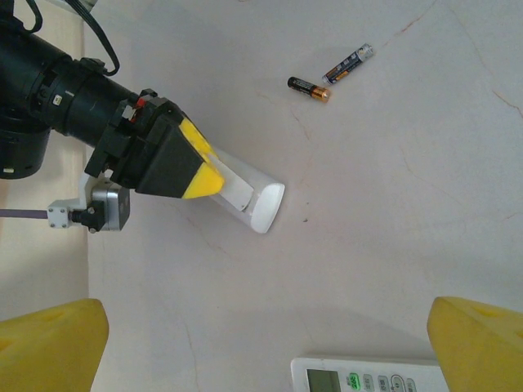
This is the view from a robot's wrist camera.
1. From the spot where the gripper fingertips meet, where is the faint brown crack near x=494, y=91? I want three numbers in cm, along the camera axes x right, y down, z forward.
[13.8, -9.7, 9.8]
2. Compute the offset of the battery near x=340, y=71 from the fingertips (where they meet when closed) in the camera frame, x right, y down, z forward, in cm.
[6.1, -13.3, 16.0]
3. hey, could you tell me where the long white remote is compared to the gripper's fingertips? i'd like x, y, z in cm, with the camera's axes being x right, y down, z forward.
[3.8, 9.8, 14.4]
